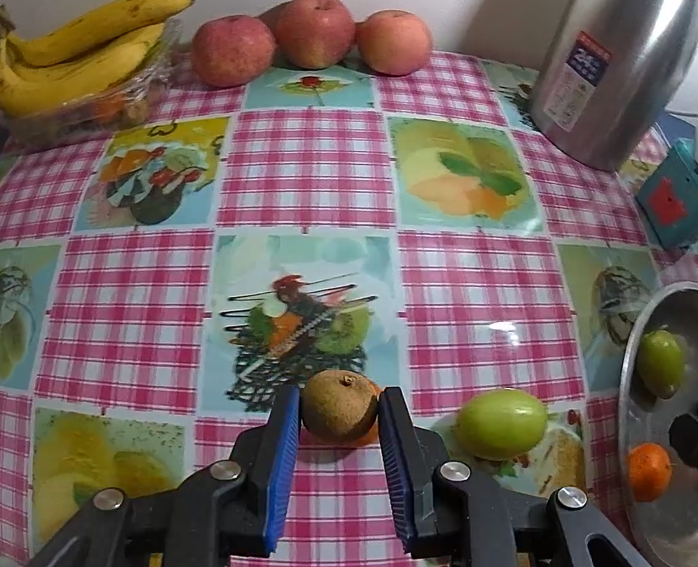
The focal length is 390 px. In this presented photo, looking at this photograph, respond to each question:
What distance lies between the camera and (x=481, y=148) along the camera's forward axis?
305 mm

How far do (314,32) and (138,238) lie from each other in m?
0.24

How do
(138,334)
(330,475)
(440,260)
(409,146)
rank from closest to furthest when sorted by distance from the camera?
(330,475) < (138,334) < (440,260) < (409,146)

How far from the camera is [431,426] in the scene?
0.683 feet

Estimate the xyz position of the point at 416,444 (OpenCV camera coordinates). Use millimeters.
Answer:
(16, 38, 85)

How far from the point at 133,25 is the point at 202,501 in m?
0.38

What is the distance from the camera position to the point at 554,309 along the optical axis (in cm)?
24.6

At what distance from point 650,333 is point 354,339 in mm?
217

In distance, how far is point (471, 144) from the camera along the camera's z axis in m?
0.31

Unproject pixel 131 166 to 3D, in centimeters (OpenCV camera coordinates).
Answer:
(-17.6, -9.7, 27.3)

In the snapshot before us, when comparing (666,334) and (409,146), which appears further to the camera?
(409,146)

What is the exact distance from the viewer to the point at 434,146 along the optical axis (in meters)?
0.30

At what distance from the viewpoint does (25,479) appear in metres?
0.17

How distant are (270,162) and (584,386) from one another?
27.6cm

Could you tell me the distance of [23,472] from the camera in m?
0.17

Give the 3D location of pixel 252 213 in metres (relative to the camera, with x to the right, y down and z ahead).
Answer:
(-0.066, -0.049, 0.260)

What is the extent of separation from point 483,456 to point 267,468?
0.491ft

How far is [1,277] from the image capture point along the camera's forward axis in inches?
8.80

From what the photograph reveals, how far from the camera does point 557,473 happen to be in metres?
0.20

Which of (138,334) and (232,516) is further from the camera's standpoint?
(138,334)

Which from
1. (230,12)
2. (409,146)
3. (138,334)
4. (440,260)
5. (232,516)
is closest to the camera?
(232,516)

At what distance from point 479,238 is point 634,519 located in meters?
0.22

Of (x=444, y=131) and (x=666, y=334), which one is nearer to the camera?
(x=666, y=334)
